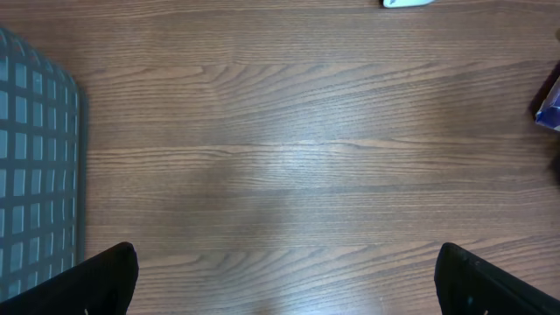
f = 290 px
Where does the grey gridded basket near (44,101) sit laterally compared with the fingertips (m)?
Answer: 0.276 m left
Can you tell how far the grey gridded basket is from the camera (m)?
Answer: 0.328 m
